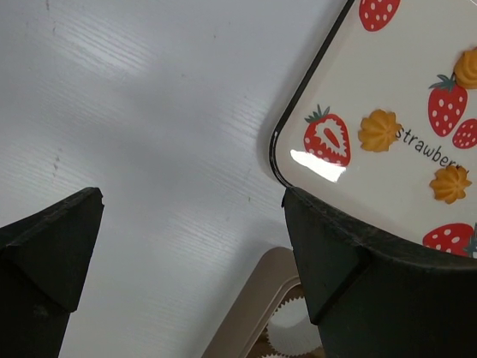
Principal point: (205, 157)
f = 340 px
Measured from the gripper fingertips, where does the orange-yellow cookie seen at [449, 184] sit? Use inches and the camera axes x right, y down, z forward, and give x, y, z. (10.7, 0.5, 8.3)
